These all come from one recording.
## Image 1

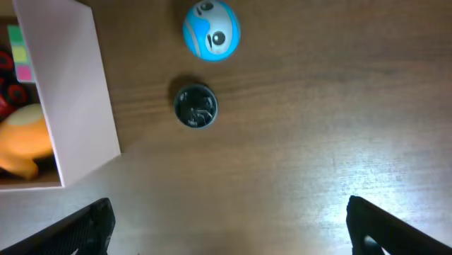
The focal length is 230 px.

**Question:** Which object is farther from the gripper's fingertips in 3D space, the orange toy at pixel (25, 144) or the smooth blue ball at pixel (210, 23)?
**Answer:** orange toy

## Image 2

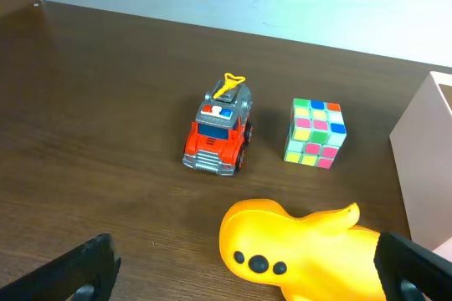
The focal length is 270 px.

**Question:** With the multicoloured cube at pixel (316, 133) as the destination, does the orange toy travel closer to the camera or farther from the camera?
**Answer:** farther

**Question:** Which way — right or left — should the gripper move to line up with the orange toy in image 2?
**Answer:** right

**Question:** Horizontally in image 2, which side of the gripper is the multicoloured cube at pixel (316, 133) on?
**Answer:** right

